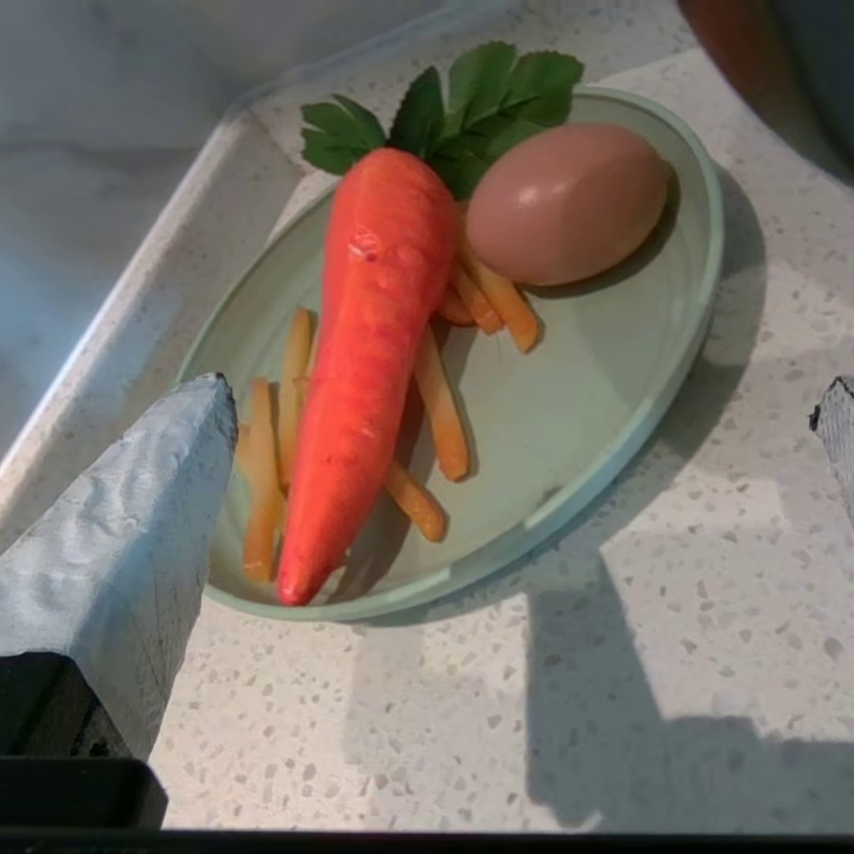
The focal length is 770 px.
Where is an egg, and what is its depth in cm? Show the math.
Position in the image: (563, 211)
Edge pixels: (473, 251), (660, 157)
Size in pixels = √((660 - 473)² + (251 - 157)²) = 209 px
Real size ≈ 5.9 cm
Distance = focal length × real size / size in pixels = 770 × 5.9 / 209 = 21.7 cm
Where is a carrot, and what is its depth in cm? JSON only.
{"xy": [390, 239], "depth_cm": 23.3}
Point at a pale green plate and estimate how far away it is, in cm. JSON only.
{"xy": [563, 401], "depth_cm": 21.8}
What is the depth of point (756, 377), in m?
0.19
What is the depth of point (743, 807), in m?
0.14
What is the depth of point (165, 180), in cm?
36.6
